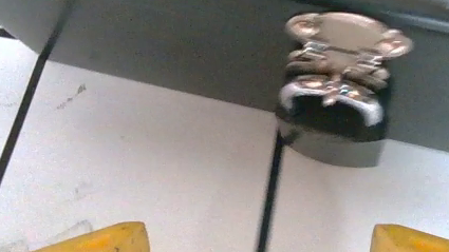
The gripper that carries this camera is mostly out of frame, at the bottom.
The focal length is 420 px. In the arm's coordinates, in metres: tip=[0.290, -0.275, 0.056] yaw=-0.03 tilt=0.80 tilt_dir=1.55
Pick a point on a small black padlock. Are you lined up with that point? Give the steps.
Small black padlock: at (332, 116)
Where the gripper would land if it went straight down: (260, 242)
Offset right in the image ≈ 0.018 m
Offset up in the image ≈ 0.031 m
Image right, in the arm's axes = (cos(yaw), sin(yaw)) = (cos(-0.03), sin(-0.03)) = (1.000, -0.030)
Image up, in the arm's axes = (-sin(yaw), cos(yaw)) = (0.030, 1.000)
Move = offset right × image right + offset up × image up = 0.018 × (1.000, -0.030) + 0.031 × (0.030, 1.000) = (0.019, 0.030) m
Goal = tip + move = (0.290, -0.275) + (0.019, 0.030) = (0.309, -0.245) m
Length of the move = √(0.019² + 0.030²) = 0.036 m
Lined up (within 0.02 m)? 0.036 ≥ 0.02, so no
